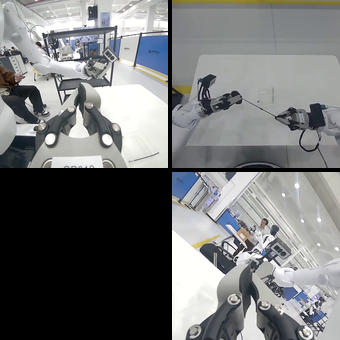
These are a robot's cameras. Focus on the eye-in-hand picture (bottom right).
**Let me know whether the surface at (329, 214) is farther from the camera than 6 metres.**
No.

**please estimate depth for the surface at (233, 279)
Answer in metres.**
Around 0.099 metres.

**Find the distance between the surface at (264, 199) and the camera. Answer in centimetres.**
The depth is 580.6 centimetres.

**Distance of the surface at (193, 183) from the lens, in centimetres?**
The surface at (193, 183) sits about 377.9 centimetres away.

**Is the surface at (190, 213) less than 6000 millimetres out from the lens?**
Yes.

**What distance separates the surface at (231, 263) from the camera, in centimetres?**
Looks like 154.4 centimetres.

